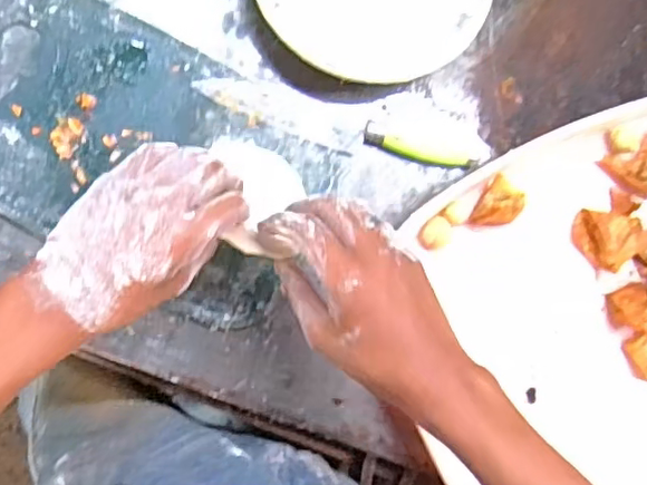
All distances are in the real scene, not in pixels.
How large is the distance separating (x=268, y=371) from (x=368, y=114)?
22.5 cm

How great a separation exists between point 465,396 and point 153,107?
31.1cm

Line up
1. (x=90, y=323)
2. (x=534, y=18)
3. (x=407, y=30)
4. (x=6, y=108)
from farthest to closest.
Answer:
(x=534, y=18) > (x=407, y=30) > (x=6, y=108) > (x=90, y=323)

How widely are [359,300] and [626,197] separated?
31.2 cm

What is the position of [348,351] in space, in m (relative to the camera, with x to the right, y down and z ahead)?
(0.014, 0.064, 0.400)

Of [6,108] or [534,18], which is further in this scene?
[534,18]

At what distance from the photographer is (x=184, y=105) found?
50.9 centimetres

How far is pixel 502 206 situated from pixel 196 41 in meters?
0.277

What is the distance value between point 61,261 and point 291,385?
224 millimetres

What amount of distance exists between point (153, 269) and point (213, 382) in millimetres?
163

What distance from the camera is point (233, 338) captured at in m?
0.515

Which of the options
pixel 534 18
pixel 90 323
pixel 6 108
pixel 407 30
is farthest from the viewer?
pixel 534 18

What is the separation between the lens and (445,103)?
1.853 ft

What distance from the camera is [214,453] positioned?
0.470 m

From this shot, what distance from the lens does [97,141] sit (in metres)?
0.489

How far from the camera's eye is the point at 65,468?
0.504 m

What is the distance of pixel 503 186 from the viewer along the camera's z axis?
54.9cm

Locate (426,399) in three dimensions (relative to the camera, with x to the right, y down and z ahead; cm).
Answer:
(5.7, 8.8, 38.6)

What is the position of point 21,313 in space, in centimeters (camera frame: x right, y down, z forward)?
(-16.4, 3.9, 34.9)

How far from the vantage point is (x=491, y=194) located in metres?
0.545

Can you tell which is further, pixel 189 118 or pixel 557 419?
pixel 557 419

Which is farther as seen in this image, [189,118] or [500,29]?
[500,29]

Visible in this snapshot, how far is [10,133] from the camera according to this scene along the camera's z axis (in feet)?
1.560
